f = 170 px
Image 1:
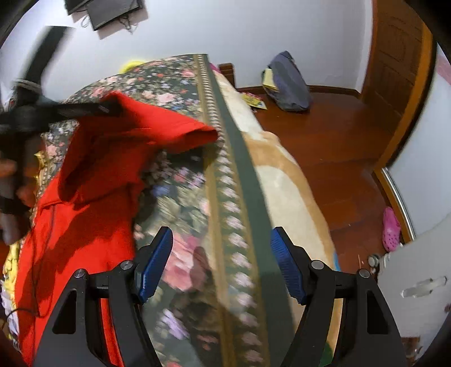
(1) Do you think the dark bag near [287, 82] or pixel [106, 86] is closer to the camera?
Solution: pixel [106, 86]
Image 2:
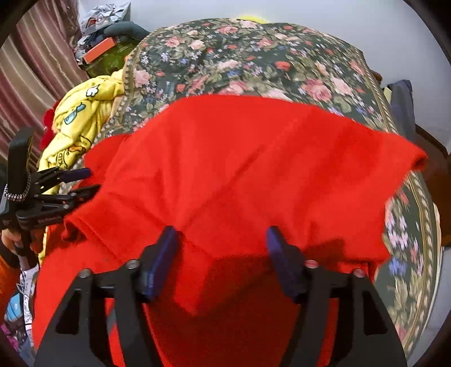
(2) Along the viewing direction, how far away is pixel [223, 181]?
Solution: 12.3 cm
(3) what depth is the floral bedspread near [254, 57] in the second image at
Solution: 28.0 cm
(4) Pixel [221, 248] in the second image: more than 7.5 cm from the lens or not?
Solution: yep
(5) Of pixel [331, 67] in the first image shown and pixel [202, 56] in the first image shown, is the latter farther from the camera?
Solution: nope
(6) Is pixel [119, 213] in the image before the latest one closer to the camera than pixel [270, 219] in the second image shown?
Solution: nope
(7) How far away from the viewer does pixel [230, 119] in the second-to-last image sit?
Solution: 31.8 cm
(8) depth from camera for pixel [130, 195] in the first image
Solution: 19.3 cm
